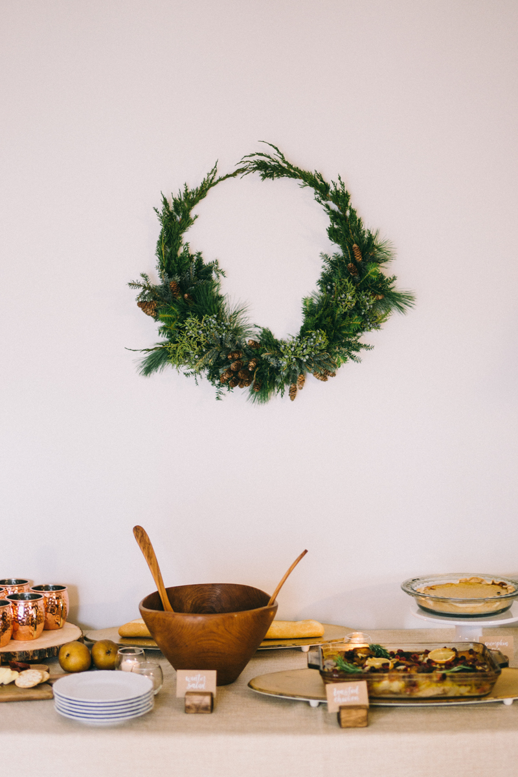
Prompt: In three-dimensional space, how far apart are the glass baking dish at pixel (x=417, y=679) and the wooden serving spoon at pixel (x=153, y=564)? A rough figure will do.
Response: approx. 2 feet

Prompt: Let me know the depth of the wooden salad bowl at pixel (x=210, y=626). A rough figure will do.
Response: approx. 5 feet

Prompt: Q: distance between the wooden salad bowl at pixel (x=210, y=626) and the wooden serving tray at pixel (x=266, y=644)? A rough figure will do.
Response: approx. 1 foot

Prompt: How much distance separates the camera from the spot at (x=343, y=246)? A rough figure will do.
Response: approx. 6 feet

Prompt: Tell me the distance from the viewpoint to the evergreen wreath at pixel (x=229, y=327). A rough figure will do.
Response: approx. 6 feet

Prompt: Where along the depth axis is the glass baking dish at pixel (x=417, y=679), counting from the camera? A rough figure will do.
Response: approx. 5 feet

